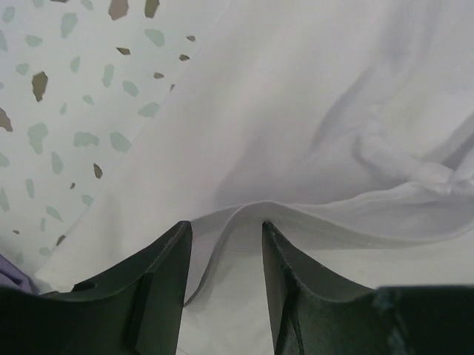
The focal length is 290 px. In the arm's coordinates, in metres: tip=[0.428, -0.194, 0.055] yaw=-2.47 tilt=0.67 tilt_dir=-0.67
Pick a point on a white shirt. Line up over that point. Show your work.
White shirt: pixel (296, 111)
Going straight down, the gripper lands at: (238, 207)
Offset right in the picture ≈ 0.034 m
Offset up in the picture ≈ 0.060 m
Picture right, in the arm's axes = (cos(yaw), sin(yaw)) = (cos(-2.47), sin(-2.47)) = (-0.783, -0.622)
Picture up, in the arm's axes = (-sin(yaw), cos(yaw)) = (0.622, -0.783)
Move = offset right × picture right + offset up × picture up = 0.034 × (-0.783, -0.622) + 0.060 × (0.622, -0.783) = (0.011, -0.068) m
Target = tip + move = (0.428, -0.194) + (0.011, -0.068) = (0.439, -0.262) m
Length of the move = √(0.011² + (-0.068)²) = 0.069 m
Lined up before moving (within 0.02 m)? 0.069 ≥ 0.02, so no
